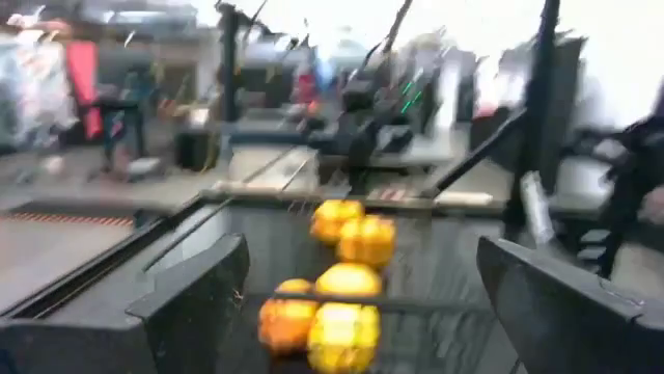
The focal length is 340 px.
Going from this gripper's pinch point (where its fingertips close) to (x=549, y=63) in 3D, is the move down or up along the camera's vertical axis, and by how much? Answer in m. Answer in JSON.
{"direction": "up", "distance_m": 0.278}

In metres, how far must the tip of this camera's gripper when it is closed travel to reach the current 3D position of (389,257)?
0.423

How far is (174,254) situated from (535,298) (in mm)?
572

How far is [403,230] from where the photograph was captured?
65.8 centimetres

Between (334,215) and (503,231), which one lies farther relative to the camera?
(503,231)

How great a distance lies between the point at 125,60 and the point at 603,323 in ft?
15.235

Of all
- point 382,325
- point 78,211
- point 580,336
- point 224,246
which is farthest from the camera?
point 78,211

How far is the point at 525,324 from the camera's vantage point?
8.4 cm

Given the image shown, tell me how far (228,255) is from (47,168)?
5055mm

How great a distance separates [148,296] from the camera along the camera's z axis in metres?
0.065

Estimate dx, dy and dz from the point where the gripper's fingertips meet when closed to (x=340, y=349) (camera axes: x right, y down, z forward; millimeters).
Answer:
(-5, 129, 200)

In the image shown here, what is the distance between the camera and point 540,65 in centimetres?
68.7

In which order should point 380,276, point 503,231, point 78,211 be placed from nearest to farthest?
point 380,276, point 503,231, point 78,211

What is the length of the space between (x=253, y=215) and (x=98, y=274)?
29.7cm

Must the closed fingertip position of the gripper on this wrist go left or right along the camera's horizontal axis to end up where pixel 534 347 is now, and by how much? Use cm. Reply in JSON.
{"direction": "right", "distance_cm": 3.9}

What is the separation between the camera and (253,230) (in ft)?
2.106

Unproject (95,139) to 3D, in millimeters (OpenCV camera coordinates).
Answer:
(-2827, -593, 3937)

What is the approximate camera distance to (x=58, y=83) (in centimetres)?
366.3

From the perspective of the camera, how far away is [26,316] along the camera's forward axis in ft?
1.266

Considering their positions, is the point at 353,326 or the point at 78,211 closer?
the point at 353,326

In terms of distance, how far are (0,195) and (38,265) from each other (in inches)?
78.56

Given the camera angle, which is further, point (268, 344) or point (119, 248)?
point (119, 248)

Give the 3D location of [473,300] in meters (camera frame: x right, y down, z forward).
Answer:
(0.183, 0.146, 0.440)

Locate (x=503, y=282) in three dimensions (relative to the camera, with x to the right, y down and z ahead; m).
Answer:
(0.047, 0.025, 0.092)

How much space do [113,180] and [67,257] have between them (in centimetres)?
200.8

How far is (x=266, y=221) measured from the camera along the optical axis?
68.3 centimetres

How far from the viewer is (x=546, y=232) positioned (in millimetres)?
662
